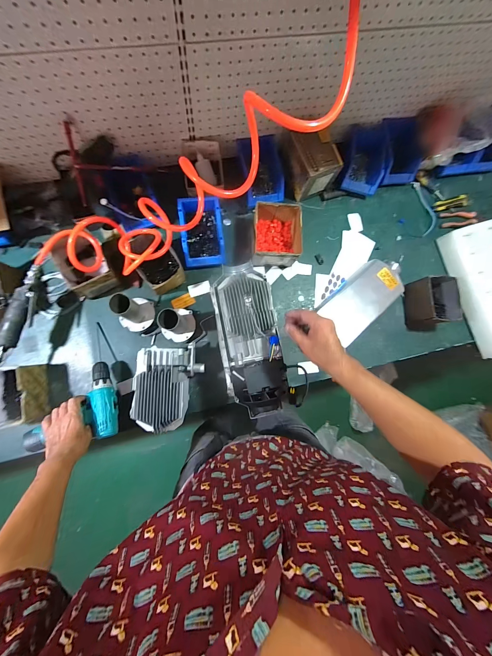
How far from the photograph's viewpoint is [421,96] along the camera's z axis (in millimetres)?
720

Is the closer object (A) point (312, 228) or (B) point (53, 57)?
(B) point (53, 57)

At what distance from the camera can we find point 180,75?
0.541m

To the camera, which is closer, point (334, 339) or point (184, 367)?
point (334, 339)

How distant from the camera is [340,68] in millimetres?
604

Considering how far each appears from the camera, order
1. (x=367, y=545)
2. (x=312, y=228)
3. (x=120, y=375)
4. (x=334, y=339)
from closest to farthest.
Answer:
(x=367, y=545) < (x=334, y=339) < (x=120, y=375) < (x=312, y=228)

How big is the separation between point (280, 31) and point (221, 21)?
0.402ft

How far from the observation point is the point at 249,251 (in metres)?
0.792

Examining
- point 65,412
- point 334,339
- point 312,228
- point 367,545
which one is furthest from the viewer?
point 312,228

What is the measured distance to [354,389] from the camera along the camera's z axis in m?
0.427

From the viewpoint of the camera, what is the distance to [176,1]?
43.0 cm

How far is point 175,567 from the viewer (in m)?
0.232

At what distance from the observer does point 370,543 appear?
21.0 cm

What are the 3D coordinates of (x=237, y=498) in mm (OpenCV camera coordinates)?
(-10, 204, 301)

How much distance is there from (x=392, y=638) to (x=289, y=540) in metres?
0.089

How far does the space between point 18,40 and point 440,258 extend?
3.816ft

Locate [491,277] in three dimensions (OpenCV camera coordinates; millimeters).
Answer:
(792, -164, 809)

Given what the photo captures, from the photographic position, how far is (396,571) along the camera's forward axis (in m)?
0.188

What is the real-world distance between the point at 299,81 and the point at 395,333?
0.742m

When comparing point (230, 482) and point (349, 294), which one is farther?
point (349, 294)

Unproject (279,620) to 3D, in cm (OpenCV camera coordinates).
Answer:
(2.2, 19.6, 16.8)

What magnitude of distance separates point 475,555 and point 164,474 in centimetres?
127.7

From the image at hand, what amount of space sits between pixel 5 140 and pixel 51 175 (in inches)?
4.89
